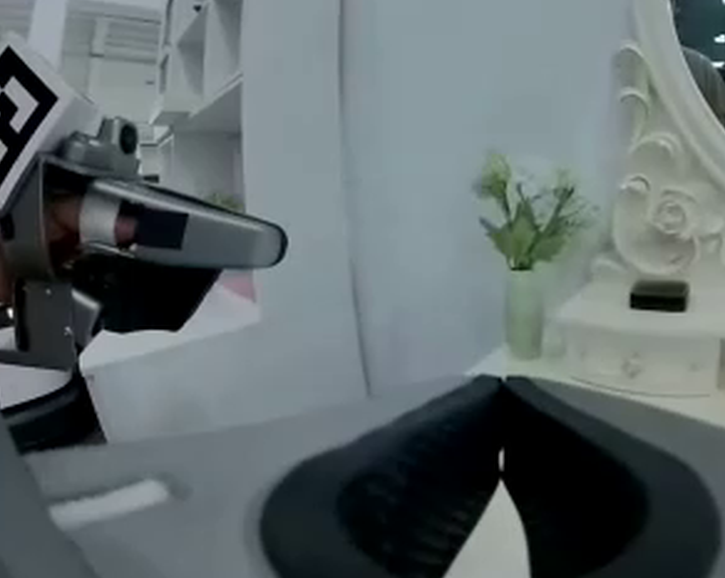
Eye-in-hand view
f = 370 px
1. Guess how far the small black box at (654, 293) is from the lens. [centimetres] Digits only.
33.6
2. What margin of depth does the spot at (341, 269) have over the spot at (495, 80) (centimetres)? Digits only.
43.7
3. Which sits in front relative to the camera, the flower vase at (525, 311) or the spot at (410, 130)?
flower vase at (525, 311)
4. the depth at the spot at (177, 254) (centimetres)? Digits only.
19.9
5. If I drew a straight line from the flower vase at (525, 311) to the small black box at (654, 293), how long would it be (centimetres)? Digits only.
17.4
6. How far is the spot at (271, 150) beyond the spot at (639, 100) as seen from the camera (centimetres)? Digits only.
48.8
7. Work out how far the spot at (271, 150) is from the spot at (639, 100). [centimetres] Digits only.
73.8
